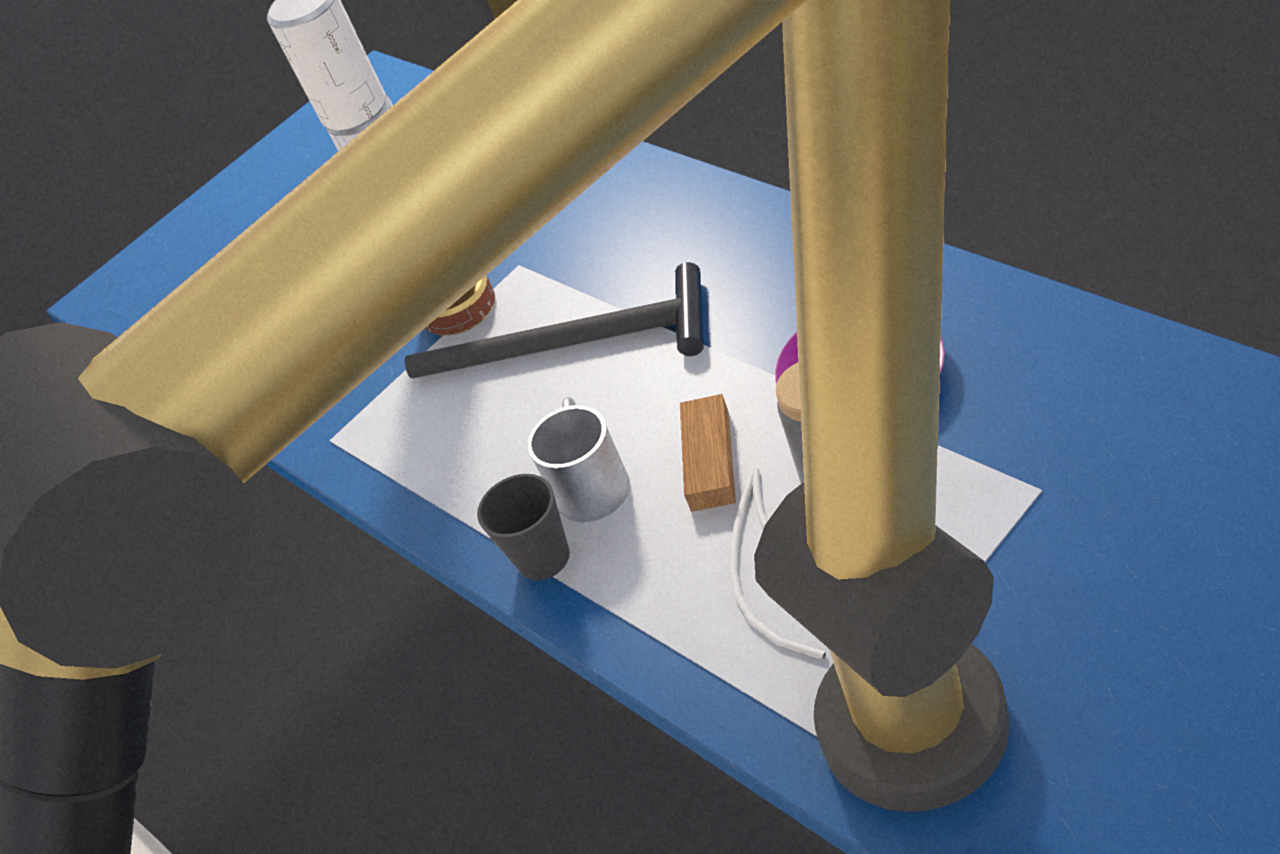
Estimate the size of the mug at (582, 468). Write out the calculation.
Physical size ≈ 10.6 cm
Edges: (554, 411), (606, 515)
Size in pixels = sqrt((606 - 554)^2 + (515 - 411)^2) = 116 px
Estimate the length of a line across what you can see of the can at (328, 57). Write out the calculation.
Physical size ≈ 6.4 cm
Edges: (296, 74), (359, 42)
Size in pixels = sqrt((359 - 296)^2 + (74 - 42)^2) = 71 px
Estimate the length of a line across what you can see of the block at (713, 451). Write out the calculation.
Physical size ≈ 4.4 cm
Edges: (682, 454), (731, 450)
Size in pixels = sqrt((731 - 682)^2 + (454 - 450)^2) = 49 px
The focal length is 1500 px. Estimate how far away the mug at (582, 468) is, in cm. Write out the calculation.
Distance = focal length * physical size / size in pixels = 1500 * 10.6 / 116 = 137.1 cm
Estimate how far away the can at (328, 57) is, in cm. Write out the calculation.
Distance = focal length * physical size / size in pixels = 1500 * 6.4 / 71 = 135.2 cm
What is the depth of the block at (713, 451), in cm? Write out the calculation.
Distance = focal length * physical size / size in pixels = 1500 * 4.4 / 49 = 134.7 cm
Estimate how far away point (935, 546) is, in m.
0.942
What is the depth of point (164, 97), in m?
3.926
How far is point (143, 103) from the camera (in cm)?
393.6
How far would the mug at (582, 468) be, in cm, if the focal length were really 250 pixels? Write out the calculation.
Distance = focal length * physical size / size in pixels = 250 * 10.6 / 116 = 22.8 cm
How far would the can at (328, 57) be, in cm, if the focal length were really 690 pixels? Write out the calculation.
Distance = focal length * physical size / size in pixels = 690 * 6.4 / 71 = 62.2 cm
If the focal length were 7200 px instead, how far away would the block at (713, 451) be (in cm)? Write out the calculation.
Distance = focal length * physical size / size in pixels = 7200 * 4.4 / 49 = 646.5 cm
